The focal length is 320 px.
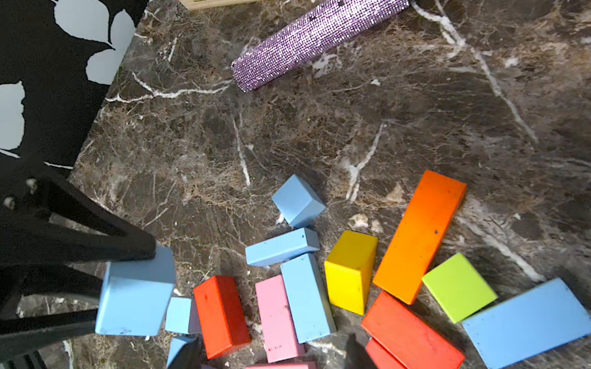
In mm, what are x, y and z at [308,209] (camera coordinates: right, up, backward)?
(10, -19, -279)

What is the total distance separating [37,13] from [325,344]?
592 mm

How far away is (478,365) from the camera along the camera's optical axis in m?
0.223

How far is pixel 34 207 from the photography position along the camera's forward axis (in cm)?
14.0

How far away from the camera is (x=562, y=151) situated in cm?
23.1

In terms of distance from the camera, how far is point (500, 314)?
21.1 centimetres

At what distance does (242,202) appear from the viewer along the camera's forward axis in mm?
340

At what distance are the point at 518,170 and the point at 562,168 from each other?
0.92 inches

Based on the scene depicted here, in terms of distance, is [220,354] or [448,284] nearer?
[448,284]

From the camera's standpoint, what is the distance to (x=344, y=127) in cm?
30.7

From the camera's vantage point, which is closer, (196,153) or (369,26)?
(369,26)

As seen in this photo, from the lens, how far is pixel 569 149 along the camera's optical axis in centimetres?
22.9

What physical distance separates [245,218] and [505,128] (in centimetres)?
23.3

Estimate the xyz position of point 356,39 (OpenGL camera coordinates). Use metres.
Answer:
(0.060, 0.136, -0.325)

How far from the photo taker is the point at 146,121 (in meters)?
0.456

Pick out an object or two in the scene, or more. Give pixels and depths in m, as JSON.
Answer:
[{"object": "cube", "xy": [135, 292], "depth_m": 0.141}]

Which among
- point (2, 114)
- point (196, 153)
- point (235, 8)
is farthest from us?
point (2, 114)

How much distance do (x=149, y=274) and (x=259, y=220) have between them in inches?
7.08
